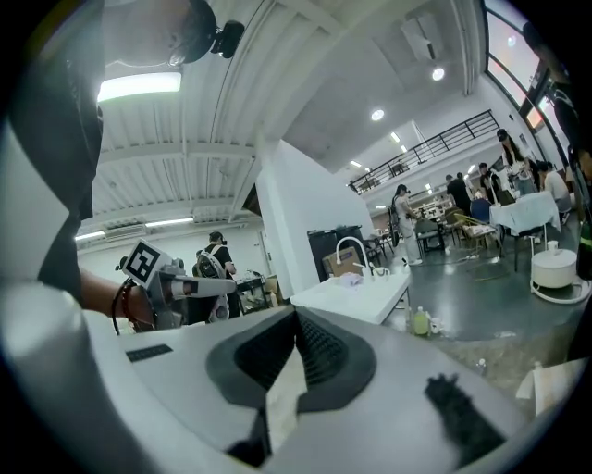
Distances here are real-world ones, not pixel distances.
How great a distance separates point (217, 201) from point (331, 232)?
2786mm

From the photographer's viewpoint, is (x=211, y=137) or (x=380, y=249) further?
(x=380, y=249)

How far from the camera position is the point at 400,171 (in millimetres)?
5169

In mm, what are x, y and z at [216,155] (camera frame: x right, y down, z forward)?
(-1152, -1164, 1655)

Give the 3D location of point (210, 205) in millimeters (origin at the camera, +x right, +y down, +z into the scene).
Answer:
(-2079, -732, 2960)

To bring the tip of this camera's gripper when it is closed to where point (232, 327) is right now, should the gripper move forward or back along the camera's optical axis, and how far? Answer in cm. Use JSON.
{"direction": "back", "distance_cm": 2.9}

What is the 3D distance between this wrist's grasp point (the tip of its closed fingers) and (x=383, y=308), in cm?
59.5

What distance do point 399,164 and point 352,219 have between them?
4364mm

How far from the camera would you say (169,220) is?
266.8 cm

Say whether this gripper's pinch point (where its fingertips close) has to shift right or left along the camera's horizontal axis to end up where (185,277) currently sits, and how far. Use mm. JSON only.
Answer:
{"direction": "left", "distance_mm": 178}

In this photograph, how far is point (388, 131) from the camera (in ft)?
15.35

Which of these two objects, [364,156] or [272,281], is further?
[364,156]

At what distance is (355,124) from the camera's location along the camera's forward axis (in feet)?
16.56

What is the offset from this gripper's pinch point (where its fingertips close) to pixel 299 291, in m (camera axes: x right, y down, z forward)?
(0.022, 0.528, 1.322)

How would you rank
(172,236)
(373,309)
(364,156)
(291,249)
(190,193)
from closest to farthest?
(373,309) < (291,249) < (190,193) < (172,236) < (364,156)

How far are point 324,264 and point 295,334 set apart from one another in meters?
1.69

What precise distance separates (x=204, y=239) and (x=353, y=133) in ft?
25.53

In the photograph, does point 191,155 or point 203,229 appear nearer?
point 191,155

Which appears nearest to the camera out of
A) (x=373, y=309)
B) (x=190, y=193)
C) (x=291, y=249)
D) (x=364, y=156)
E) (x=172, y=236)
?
(x=373, y=309)

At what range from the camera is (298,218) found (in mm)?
1542

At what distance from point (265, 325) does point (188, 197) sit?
365.3 cm

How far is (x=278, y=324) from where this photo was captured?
0.09 metres

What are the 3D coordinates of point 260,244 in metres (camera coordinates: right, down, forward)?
(-1.335, 0.291, 4.859)

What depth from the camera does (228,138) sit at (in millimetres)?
1633

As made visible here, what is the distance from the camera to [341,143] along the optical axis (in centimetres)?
620.6

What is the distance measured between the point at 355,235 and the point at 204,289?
2.55 metres

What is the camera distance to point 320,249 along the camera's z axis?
6.116 feet
